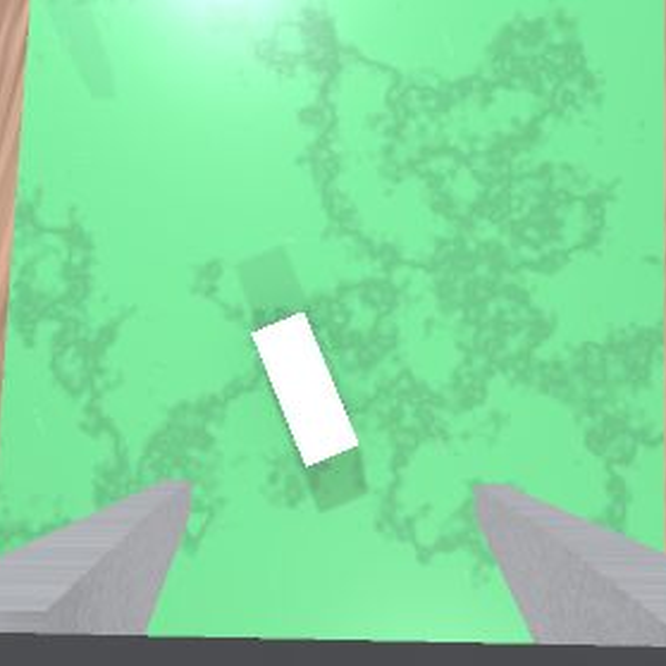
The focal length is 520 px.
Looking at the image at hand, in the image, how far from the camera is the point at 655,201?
22.3 centimetres

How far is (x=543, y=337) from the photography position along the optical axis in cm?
22.4

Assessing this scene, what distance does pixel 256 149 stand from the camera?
0.704ft

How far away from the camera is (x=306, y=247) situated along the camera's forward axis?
8.57 inches

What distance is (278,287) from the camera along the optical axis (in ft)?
0.715

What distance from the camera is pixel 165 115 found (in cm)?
21.2

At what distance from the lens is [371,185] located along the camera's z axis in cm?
21.8
